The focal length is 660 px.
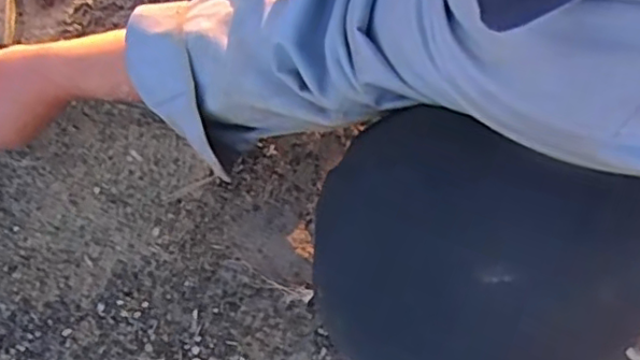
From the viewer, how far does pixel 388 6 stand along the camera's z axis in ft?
0.926

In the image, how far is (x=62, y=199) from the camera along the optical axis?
0.550 m

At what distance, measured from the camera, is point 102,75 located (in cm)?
45.2

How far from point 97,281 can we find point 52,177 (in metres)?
0.100

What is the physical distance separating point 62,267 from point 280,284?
0.206 metres

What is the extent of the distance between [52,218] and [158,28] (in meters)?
0.220

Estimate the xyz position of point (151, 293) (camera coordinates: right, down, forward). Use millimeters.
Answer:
(-155, 104, 583)

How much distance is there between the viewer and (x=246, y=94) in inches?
14.92

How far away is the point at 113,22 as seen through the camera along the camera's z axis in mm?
604

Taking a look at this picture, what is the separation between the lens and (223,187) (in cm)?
63.7

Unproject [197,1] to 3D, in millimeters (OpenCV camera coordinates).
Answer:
(-84, -120, 439)

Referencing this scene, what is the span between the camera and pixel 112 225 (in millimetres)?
576

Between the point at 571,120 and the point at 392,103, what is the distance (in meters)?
0.130

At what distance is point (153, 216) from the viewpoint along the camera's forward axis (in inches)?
23.42

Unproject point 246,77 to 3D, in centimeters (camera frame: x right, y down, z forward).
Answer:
(-4.4, -5.9, 38.0)

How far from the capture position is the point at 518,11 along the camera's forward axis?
0.155 meters
